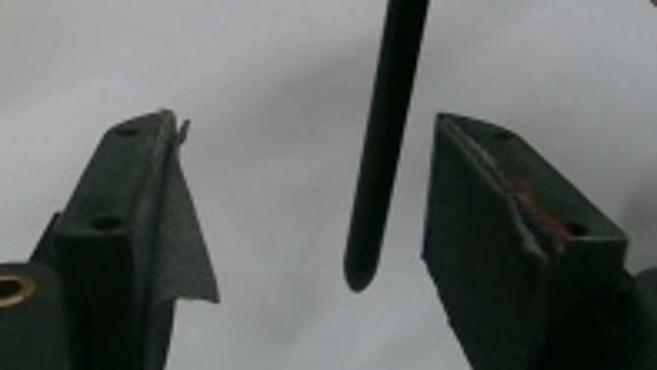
[request] Which is the more faraway one, pixel x=615, y=85 or pixel x=111, y=101?
[reply] Pixel x=615, y=85 is more distant.
[request] Which is the more faraway one, pixel x=51, y=275 or pixel x=348, y=65?
[reply] Pixel x=348, y=65 is more distant.
[request] Which is the more faraway one, pixel x=498, y=238 or pixel x=398, y=261?
[reply] Pixel x=398, y=261 is more distant.
[request] I want to know how far pixel x=35, y=8 is from the camera. Roughly is fine.
[reply] 24 cm, roughly.
